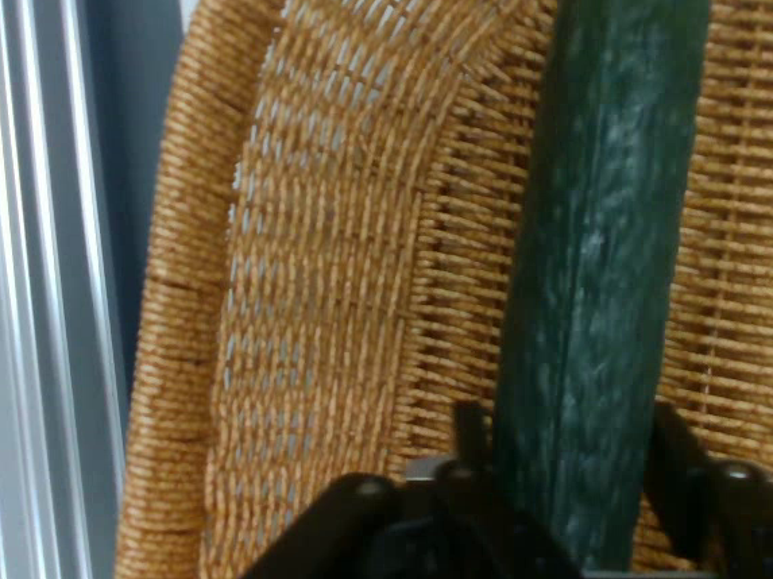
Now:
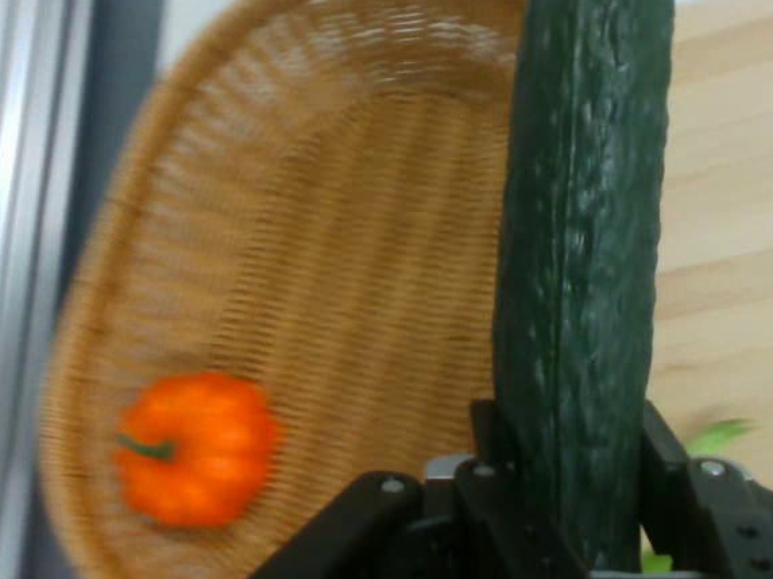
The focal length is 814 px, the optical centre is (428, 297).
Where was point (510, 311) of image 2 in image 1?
moved
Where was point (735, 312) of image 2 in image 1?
out of view
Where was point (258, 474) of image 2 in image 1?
out of view
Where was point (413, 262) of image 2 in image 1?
[764, 296]
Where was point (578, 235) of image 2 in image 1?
moved
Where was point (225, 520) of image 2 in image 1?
out of view
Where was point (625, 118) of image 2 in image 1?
moved
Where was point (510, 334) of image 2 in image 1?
moved
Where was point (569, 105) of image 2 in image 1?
moved
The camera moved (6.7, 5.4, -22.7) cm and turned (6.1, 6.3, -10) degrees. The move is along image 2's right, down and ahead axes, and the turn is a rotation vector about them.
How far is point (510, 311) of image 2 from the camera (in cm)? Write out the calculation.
Same point in image 1: it moved, so can't triangulate
Estimated depth ≈ 15.6 cm
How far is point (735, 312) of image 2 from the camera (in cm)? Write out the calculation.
Same point in image 1: out of view, so can't triangulate
Estimated depth ≈ 40.2 cm
